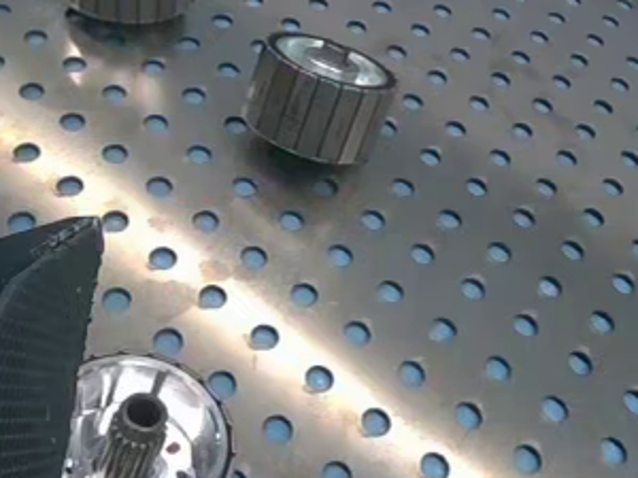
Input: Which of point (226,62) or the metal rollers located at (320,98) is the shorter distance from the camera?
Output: the metal rollers located at (320,98)
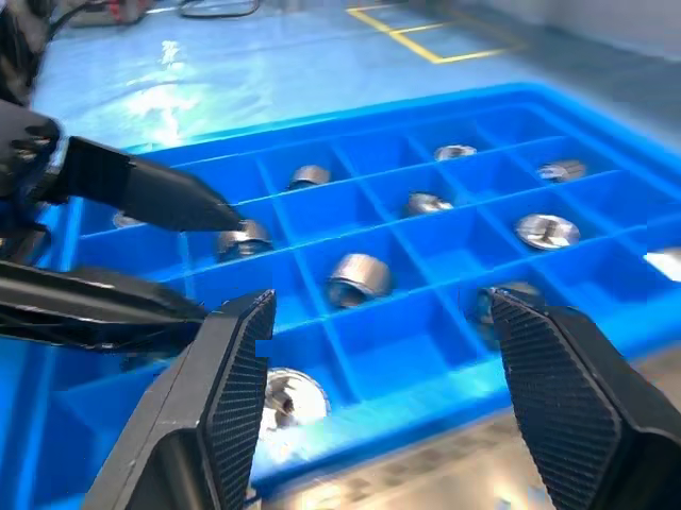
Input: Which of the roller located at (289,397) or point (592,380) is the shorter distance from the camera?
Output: point (592,380)
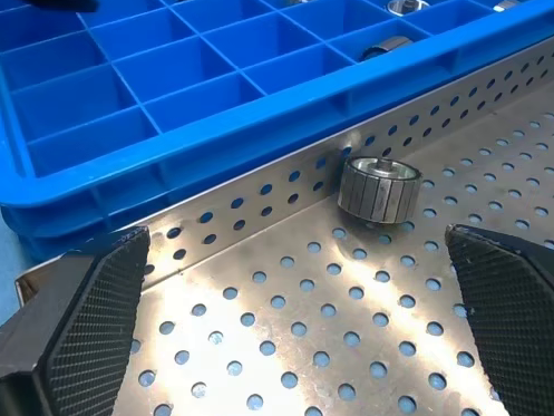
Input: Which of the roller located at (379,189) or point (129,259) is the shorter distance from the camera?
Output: point (129,259)
